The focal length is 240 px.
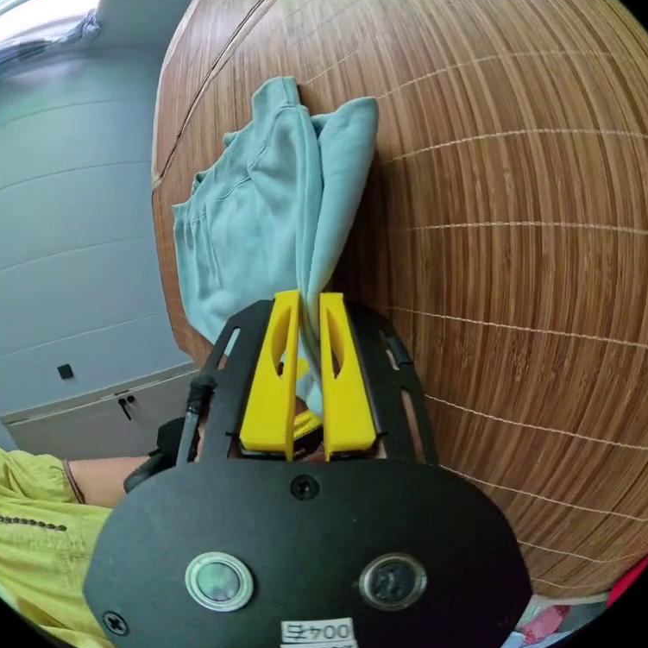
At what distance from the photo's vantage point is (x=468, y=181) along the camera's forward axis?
0.119 meters

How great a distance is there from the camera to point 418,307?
0.175 meters

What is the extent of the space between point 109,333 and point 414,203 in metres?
1.873

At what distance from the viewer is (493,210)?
115 millimetres

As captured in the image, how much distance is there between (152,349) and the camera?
146.9 cm

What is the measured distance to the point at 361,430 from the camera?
0.216 feet

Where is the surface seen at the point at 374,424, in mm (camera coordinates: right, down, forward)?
(15, 30, 67)

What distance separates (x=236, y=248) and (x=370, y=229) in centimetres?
18.5

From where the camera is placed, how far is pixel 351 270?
21.2 centimetres

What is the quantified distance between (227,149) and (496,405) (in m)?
0.411

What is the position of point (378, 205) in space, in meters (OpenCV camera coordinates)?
(0.044, -0.092, 0.172)

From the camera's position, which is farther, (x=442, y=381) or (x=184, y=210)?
(x=184, y=210)

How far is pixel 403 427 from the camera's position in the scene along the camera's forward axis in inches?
2.59

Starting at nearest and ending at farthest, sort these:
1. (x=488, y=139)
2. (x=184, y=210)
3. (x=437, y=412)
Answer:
1. (x=488, y=139)
2. (x=437, y=412)
3. (x=184, y=210)

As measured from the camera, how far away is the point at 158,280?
4.668 feet

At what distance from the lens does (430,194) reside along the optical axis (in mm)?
140

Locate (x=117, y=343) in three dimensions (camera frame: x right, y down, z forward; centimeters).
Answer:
(-141.7, 16.5, 128.9)

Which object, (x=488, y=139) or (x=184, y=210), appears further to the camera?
(x=184, y=210)

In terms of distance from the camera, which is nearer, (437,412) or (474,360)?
(474,360)

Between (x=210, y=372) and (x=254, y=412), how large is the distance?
0.073 feet

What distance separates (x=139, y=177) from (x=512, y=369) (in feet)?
6.636

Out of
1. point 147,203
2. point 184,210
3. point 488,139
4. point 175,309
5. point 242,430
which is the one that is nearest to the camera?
point 242,430
